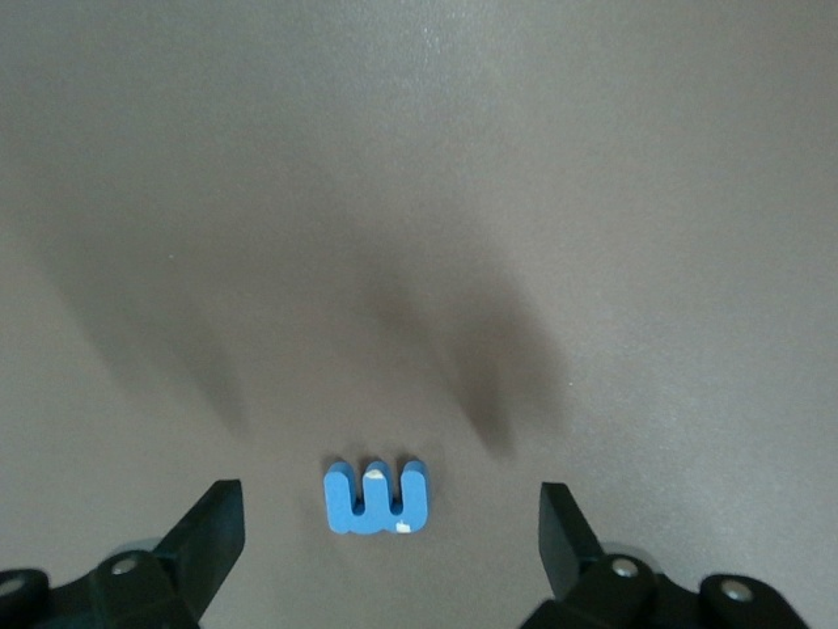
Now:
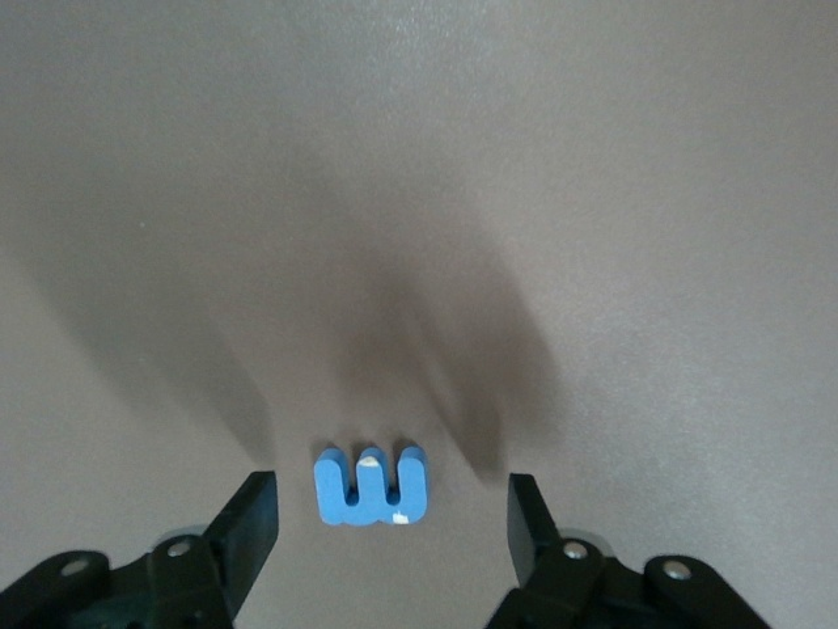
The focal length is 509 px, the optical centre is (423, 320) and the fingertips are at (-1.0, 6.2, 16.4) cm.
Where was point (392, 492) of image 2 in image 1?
[395, 503]
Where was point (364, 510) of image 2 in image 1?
[369, 519]
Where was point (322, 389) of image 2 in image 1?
[332, 406]
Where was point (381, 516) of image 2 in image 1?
[385, 526]
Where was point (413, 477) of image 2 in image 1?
[415, 489]
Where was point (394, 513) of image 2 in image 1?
[397, 522]
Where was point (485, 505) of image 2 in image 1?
[482, 515]
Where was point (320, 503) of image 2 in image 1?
[328, 513]
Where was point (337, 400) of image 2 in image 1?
[344, 414]
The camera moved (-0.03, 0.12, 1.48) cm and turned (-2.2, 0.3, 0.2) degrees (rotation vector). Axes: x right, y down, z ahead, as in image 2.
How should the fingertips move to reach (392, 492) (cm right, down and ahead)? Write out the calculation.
In image 1: (395, 503)
Lens distortion: small
Without the rotation = (395, 503) rotated by (2.2, -0.3, -0.2) degrees = (393, 481)
Parallax in y = 481 - 492 = -11 px
Pixels from centre = 481 - 320 = 161 px
Depth = (focal length · move down - pixels from centre · move ahead) / parallax = (509 · 0.12 - 161 · 1.48) / (-11) = (61.08 - 238.28) / (-11) = -177.2 / (-11) = 16.1 cm
Right of the camera = (x - centre x) · depth / focal length = (392 - 423) · 16.1 / 509 = -1.0 cm
Down from the camera = (y - centre y) · depth / focal length = (492 - 320) · 16.1 / 509 = 5.4 cm
Offset = (right, down, depth) - fingertips = (-1.0, 5.4, 16.1) - (-1.0, 6.2, 16.4) = (0.0, -0.8, -0.3) cm
Between the fingers? yes
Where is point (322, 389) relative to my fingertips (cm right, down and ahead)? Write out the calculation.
In image 1: (332, 406)
Lens distortion: small
Without the rotation = (332, 406) rotated by (2.2, -0.3, -0.2) degrees = (330, 386)
Parallax in x = 330 - 322 = 8 px, too small to triangulate
Estimated depth ≈ 16.7 cm
Right of the camera = (x - centre x) · depth / focal length = (322 - 423) · 16.7 / 509 = -3.3 cm
Down from the camera = (y - centre y) · depth / focal length = (389 - 320) · 16.7 / 509 = 2.3 cm
Offset = (right, down, depth) - fingertips = (-3.3, 2.3, 16.7) - (-1.0, 6.2, 16.4) = (-2.3, -3.9, 0.3) cm
Between the fingers? no
